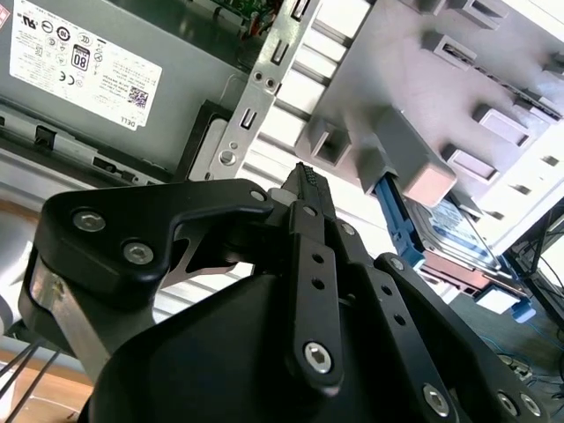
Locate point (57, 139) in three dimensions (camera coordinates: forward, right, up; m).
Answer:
(0.203, -0.131, 0.041)

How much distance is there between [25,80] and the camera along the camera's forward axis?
0.637 ft

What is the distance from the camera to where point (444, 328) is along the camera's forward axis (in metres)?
0.095

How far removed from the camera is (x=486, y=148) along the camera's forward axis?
35.8cm

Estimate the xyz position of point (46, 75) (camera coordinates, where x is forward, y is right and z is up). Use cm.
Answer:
(19.2, -13.1, 7.5)

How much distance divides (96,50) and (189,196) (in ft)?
0.456

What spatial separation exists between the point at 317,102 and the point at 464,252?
194 millimetres

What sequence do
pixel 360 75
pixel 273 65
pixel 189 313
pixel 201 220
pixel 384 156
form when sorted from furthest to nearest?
pixel 384 156 > pixel 360 75 > pixel 273 65 > pixel 201 220 > pixel 189 313

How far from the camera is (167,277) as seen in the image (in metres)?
0.093

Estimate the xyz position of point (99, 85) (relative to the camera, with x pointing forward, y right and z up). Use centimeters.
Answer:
(19.5, -10.2, 6.9)

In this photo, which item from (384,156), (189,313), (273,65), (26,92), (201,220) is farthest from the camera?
(384,156)

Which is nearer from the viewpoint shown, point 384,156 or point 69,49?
point 69,49

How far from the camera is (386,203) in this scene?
31.7 cm

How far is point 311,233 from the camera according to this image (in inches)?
4.22

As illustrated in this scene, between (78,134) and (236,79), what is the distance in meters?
0.103

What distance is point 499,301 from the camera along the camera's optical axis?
0.268m

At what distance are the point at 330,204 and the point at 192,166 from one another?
103 mm

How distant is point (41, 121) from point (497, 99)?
378 mm

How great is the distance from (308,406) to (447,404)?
27 millimetres

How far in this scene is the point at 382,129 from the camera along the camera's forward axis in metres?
0.339

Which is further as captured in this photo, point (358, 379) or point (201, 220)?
point (201, 220)

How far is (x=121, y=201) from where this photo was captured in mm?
85
